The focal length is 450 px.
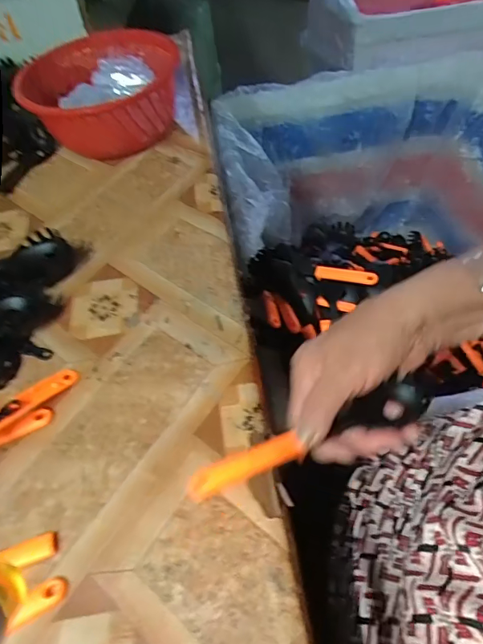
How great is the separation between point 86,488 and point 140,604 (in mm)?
81

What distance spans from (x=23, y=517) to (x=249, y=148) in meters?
0.803

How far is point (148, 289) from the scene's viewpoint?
0.400 meters

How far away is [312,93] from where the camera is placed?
3.492ft

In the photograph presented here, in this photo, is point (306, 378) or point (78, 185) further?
point (78, 185)

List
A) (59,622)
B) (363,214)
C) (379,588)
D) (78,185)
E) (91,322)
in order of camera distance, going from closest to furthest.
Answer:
(59,622) → (379,588) → (91,322) → (78,185) → (363,214)

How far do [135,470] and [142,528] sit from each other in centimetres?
3.8

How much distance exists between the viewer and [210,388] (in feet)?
1.103

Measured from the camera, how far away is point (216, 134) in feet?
3.081

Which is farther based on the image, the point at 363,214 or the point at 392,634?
the point at 363,214

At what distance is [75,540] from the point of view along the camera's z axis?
11.18 inches

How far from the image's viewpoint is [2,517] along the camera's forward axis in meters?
0.296

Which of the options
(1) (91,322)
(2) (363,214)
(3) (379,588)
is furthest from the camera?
(2) (363,214)

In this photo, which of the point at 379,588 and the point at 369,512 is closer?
the point at 379,588

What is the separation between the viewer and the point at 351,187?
122.4 cm

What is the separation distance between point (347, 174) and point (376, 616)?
1.098 meters

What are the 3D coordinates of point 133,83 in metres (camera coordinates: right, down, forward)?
(-0.125, -0.278, 0.524)

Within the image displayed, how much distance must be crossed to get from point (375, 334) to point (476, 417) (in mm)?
120

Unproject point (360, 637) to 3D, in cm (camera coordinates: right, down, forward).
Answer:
(8.0, 21.2, 30.1)

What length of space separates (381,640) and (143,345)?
26.1 centimetres

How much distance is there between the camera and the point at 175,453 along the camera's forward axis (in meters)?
0.308

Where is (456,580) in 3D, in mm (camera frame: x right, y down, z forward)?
(111, 134, 232)

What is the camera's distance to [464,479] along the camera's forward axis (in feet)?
0.901
